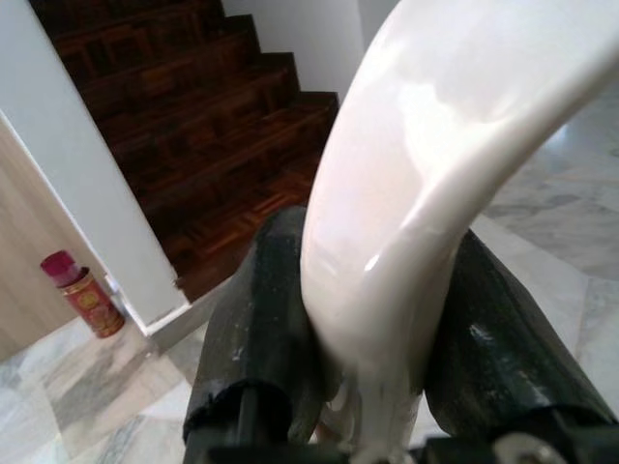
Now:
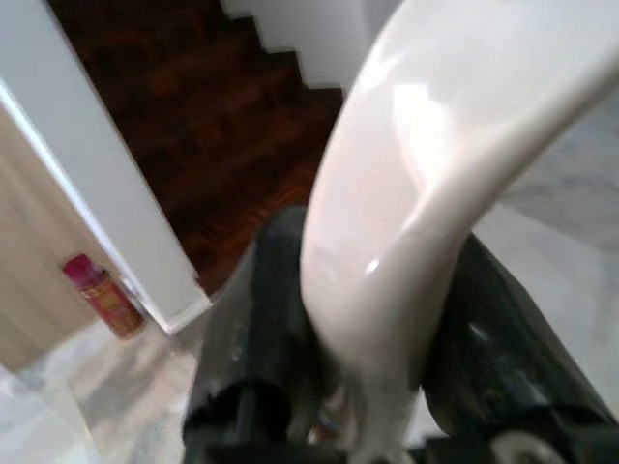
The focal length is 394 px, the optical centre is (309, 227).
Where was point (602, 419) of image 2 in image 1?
on the gripper
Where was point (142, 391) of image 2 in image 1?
[116, 393]
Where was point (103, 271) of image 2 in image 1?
[84, 268]
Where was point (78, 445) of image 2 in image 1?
[48, 444]
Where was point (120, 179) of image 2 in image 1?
[99, 179]
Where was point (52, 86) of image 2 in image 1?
[31, 83]
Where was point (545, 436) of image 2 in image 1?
on the gripper
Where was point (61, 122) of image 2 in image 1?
[39, 119]
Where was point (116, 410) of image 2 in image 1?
[88, 411]
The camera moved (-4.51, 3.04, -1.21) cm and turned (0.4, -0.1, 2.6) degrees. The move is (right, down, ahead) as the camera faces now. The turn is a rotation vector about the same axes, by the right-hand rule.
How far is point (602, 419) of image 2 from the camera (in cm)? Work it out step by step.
Same point in image 1: it moves with the camera, so can't triangulate
Depth ≈ 8.1 cm
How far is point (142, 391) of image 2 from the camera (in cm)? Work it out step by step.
Same point in image 1: (116, 393)
Lens distortion: small
Without the rotation = (116, 393) rotated by (-0.4, 0.1, -2.6) degrees = (124, 405)
Parallax in x = 124 - 142 = -18 px
Pixels from centre = 124 - 309 = -185 px
Depth = (focal length * move right - pixels from centre * move ahead) / parallax = (394 * (-4.51) - (-185) * (-1.21)) / (-18) = (-1776.94 - 223.85) / (-18) = -2000.79 / (-18) = 111.2 cm
